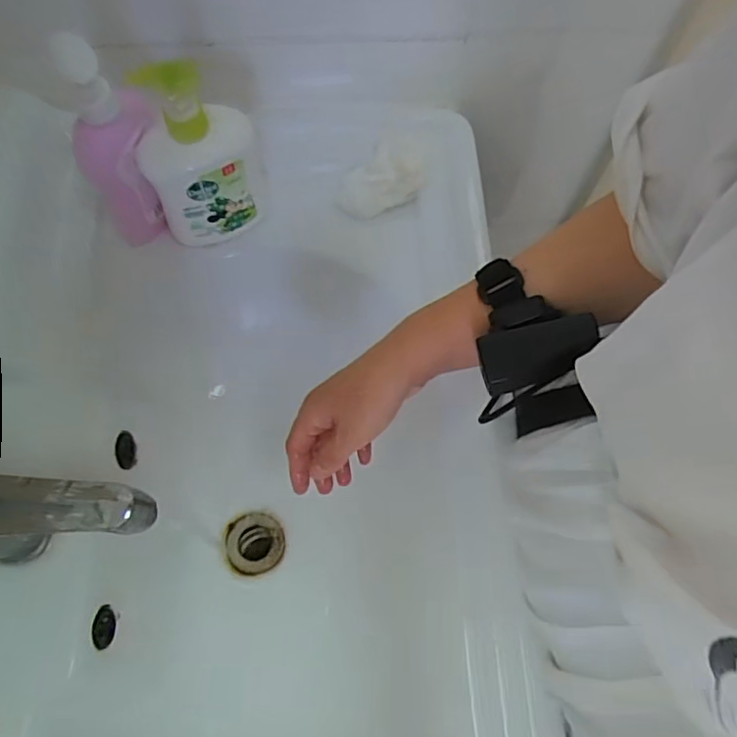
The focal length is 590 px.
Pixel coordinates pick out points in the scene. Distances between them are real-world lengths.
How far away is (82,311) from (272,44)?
0.960 feet

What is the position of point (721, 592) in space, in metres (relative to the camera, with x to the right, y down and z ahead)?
(0.116, 0.073, 0.194)

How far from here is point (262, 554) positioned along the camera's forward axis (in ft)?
1.940

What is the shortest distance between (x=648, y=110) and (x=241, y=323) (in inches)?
15.35

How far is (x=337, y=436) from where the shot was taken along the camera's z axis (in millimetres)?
407

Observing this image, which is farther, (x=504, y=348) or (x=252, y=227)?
(x=252, y=227)

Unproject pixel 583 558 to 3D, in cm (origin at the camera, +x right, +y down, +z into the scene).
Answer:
(11.8, 10.4, 32.6)

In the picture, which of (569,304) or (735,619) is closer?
(735,619)

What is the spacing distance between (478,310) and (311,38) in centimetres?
31.6

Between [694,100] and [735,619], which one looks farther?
[694,100]

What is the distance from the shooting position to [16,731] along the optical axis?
1.341ft

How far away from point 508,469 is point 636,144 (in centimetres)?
20.7

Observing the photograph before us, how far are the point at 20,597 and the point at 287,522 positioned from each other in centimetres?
23.5

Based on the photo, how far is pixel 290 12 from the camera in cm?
48.8

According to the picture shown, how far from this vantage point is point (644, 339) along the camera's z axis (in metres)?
0.252

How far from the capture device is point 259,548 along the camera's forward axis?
1.941ft

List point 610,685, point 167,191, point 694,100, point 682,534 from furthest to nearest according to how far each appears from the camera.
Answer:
point 167,191 → point 610,685 → point 694,100 → point 682,534

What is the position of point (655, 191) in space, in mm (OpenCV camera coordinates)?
(150, -93, 311)

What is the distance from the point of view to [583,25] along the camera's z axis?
53.9 cm

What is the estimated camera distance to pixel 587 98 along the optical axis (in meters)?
0.629

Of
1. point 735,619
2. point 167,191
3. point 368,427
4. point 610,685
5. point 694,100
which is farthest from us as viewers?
point 167,191

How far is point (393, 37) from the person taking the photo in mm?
519

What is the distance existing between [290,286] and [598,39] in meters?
0.370
